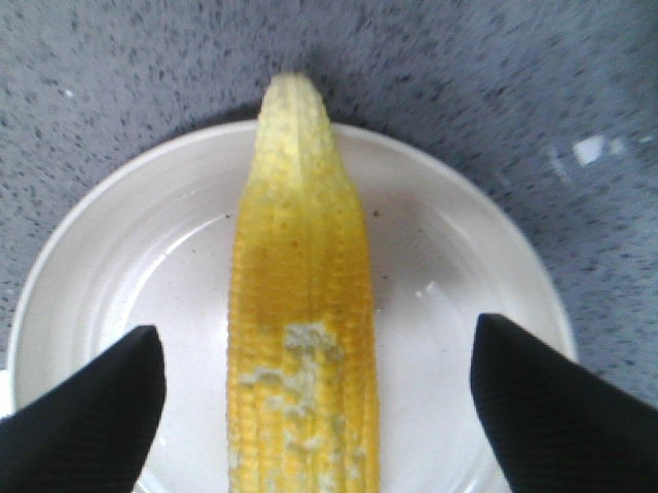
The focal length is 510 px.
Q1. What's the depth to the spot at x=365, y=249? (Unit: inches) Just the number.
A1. 6.0

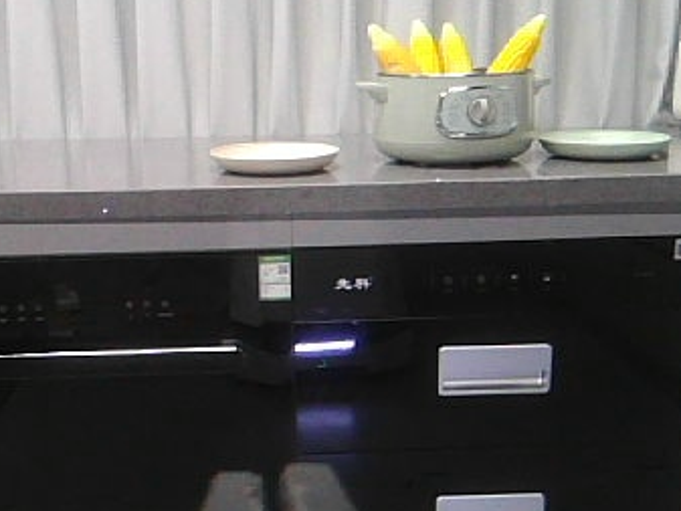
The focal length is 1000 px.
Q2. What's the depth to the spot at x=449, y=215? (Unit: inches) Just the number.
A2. 55.4

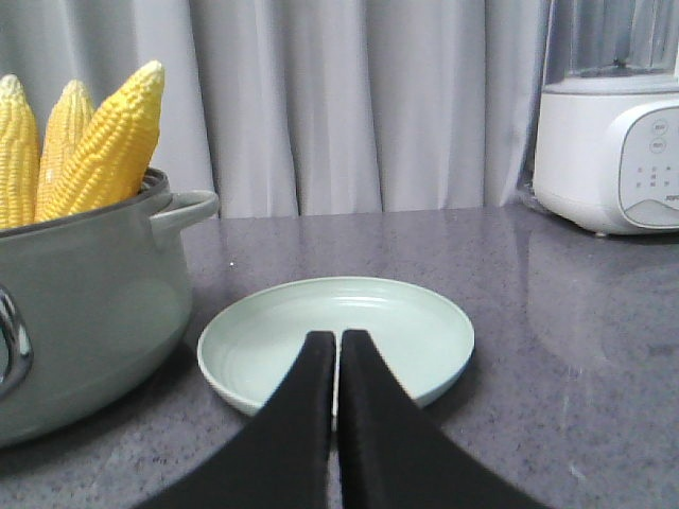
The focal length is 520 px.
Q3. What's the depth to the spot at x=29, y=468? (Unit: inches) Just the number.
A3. 12.0

